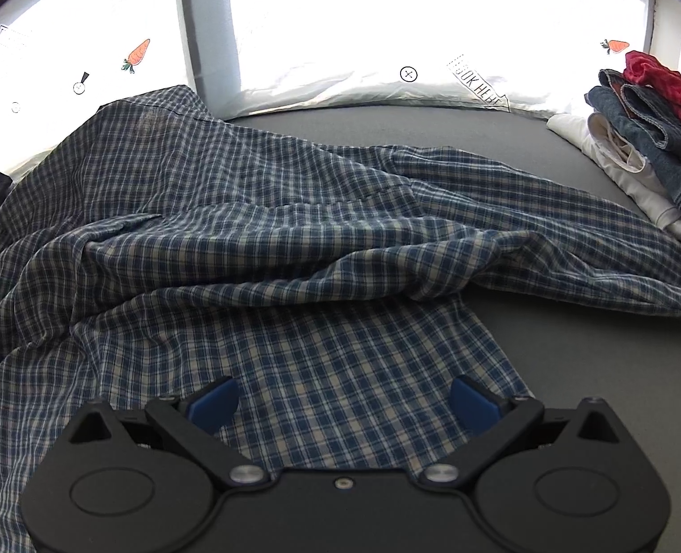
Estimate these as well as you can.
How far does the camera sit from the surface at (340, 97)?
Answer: 47.7 cm
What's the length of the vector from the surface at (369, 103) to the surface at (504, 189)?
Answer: 32.9 cm
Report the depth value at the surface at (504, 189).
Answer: 24.5 cm
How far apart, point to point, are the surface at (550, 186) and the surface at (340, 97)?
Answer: 36.5 cm
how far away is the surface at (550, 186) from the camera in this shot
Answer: 23.5 cm
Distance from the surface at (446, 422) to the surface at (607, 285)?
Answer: 14.0 cm
